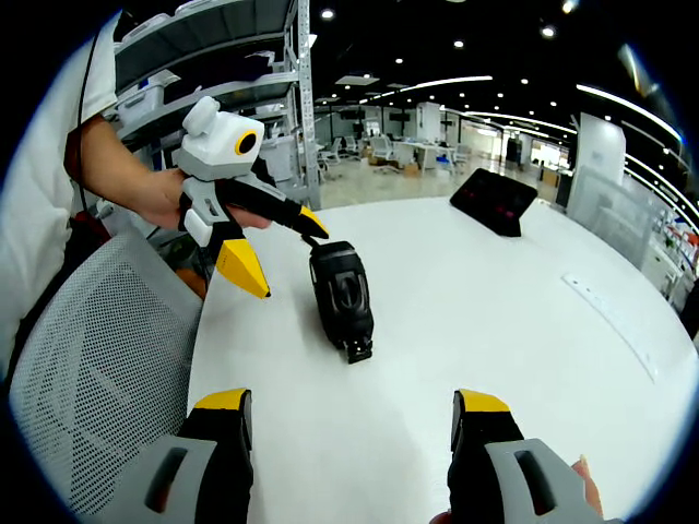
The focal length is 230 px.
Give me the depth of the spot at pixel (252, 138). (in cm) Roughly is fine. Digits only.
17

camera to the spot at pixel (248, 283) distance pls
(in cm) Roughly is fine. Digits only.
14

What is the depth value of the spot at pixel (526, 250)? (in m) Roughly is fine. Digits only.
0.36

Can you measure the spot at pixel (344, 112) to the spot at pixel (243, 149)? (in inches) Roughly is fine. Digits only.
247

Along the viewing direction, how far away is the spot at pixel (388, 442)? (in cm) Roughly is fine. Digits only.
14

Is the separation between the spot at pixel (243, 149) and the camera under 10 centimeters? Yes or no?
No

